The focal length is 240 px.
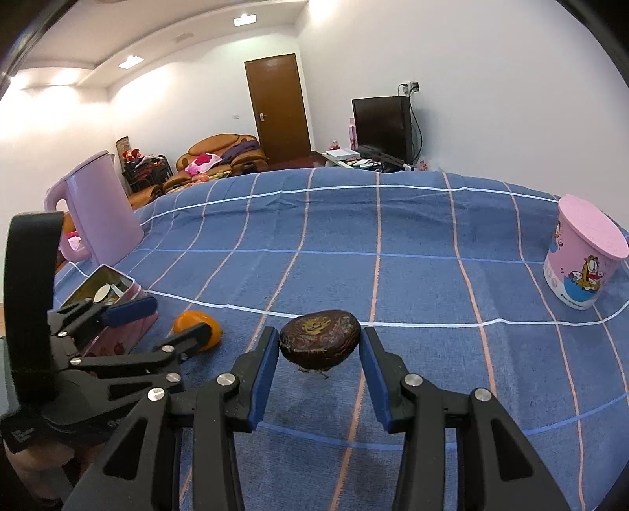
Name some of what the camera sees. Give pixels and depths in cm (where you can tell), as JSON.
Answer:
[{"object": "lilac kettle", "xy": [103, 210]}, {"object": "pink cartoon cup", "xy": [586, 256]}, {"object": "dark brown wrinkled fruit", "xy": [320, 339], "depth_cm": 11.1}, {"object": "blue cloth", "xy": [393, 244], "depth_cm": 25.2}]

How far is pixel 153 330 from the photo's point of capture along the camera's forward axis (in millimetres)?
201

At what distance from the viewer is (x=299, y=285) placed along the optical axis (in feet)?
0.74

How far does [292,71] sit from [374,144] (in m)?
3.00

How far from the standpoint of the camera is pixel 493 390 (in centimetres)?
10.9

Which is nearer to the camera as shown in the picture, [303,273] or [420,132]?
[303,273]

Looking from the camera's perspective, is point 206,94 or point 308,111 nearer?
point 206,94

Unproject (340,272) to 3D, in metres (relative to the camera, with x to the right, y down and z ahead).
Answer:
(0.022, 0.002, 0.233)

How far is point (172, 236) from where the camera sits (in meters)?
0.36

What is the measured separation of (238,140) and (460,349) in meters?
3.98

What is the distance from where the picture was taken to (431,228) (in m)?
0.25

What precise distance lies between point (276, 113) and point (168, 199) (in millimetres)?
4034

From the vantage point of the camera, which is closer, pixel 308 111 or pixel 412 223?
pixel 412 223

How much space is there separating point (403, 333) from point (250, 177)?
0.31m

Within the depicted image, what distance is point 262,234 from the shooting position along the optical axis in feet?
0.99

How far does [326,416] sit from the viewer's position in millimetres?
127

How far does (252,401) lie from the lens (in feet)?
0.23

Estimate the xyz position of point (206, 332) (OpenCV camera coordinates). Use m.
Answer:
(-0.079, 0.044, 0.155)
